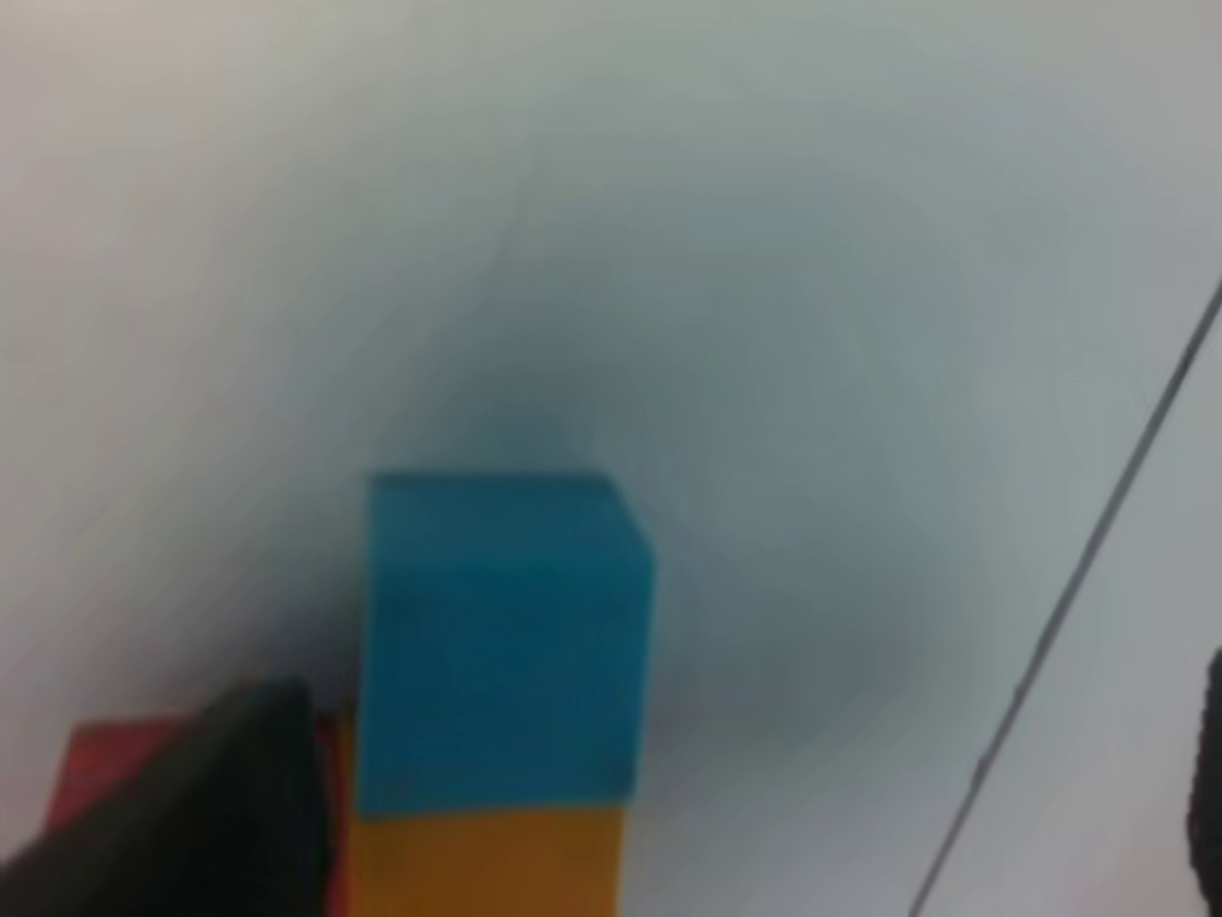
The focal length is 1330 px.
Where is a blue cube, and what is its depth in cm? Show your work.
Location: (500, 636)
Endpoints: (368, 642), (645, 651)
Size in pixels = sqrt((645 - 368)**2 + (651 - 642)**2) = 277 px
Real size ~ 3.6 cm
Distance from the camera = focal length * real size / size in pixels = 1330 * 3.6 / 277 = 17.3 cm
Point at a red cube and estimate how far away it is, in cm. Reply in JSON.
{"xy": [97, 765], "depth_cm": 19.4}
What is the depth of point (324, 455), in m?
0.208
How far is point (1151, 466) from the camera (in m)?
0.260
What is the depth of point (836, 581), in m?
0.247
